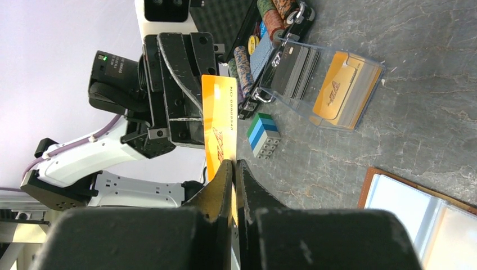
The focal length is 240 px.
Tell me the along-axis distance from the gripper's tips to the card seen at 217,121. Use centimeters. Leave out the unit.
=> 1.4
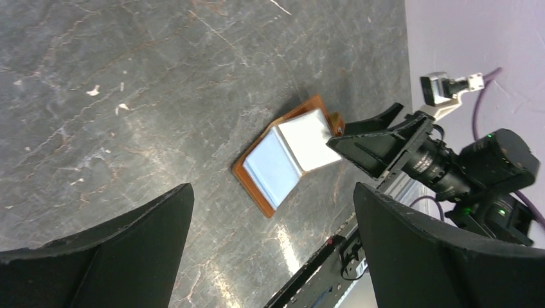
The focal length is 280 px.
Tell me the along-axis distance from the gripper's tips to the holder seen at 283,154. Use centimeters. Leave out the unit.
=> 16.8
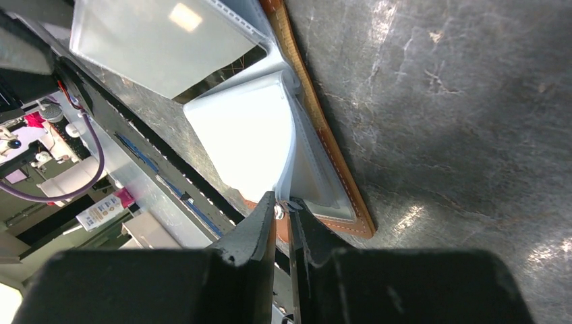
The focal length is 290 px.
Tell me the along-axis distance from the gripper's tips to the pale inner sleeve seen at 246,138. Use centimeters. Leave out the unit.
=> 1.7
